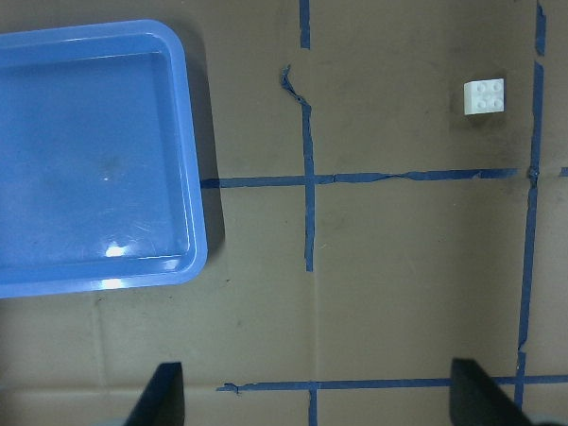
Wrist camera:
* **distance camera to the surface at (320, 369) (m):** 0.508
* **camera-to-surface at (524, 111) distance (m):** 0.454
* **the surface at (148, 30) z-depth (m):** 0.418
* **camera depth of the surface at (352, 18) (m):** 0.441
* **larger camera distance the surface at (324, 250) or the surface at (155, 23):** surface at (324, 250)
